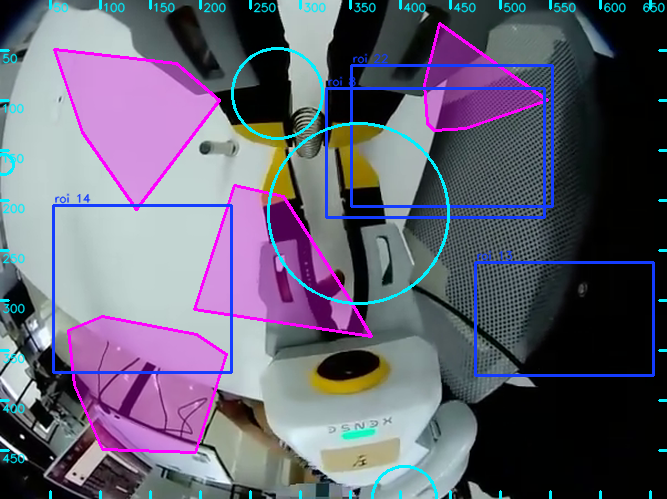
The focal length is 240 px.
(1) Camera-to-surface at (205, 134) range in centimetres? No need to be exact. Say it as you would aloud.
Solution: nineteen centimetres
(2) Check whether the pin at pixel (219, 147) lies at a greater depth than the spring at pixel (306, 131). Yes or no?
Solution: yes
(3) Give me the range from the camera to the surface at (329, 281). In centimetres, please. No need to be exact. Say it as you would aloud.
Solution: seventeen centimetres
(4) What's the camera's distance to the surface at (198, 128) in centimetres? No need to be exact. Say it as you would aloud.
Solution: eighteen centimetres
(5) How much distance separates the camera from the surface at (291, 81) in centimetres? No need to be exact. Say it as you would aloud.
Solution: eighteen centimetres
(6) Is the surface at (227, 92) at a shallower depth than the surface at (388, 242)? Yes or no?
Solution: yes
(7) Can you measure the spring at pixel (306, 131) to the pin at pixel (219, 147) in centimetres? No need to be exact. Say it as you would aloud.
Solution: ten centimetres
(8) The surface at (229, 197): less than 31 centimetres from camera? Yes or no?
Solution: yes
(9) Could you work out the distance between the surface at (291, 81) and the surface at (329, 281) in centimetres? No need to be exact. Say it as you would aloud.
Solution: eighteen centimetres
